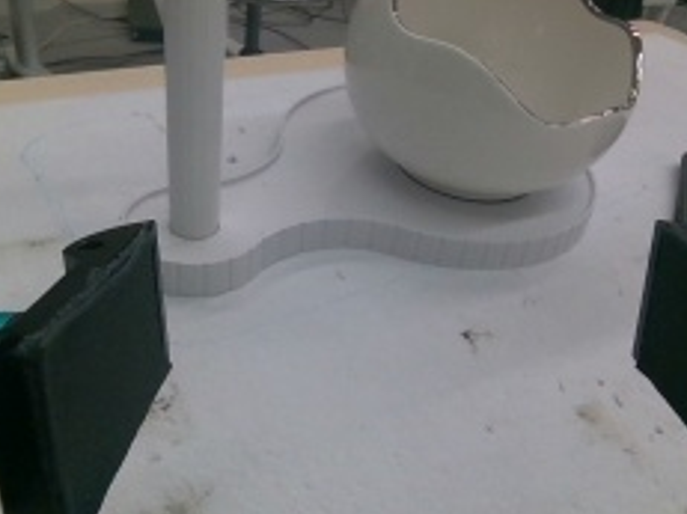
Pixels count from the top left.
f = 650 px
- the depth at the upright white post at (194, 60)?
- 215 millimeters
- Quick one: the white stand at (370, 230) or the spot at pixel (685, 325), which is farther out from the camera?
- the white stand at (370, 230)
- Say how far the white stand at (370, 230) is from the upright white post at (194, 60).
- 107 millimeters
- Range to the spot at pixel (515, 360)?
- 245 millimeters
- Is the spot at pixel (331, 242) in front of the spot at pixel (617, 188), as seen from the camera?
- yes
- Give the depth of the spot at pixel (7, 447) relative to the camera.
- 69 millimeters
- What's the camera's distance to the spot at pixel (254, 268)?
- 261 millimeters
